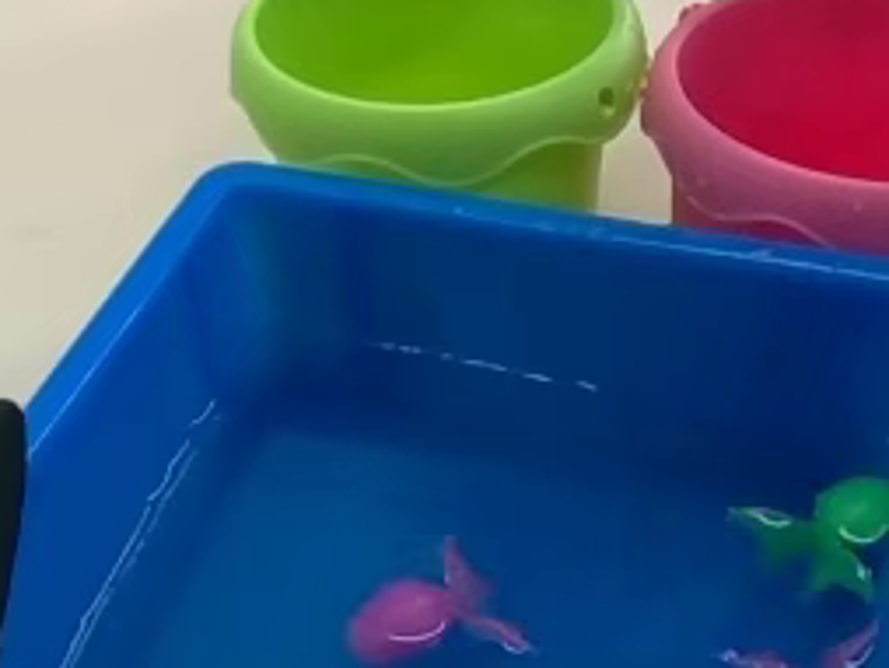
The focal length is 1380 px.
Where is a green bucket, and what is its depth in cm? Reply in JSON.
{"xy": [446, 61], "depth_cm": 45.6}
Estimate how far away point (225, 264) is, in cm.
36.3
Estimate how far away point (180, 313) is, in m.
0.344
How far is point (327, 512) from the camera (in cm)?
36.0
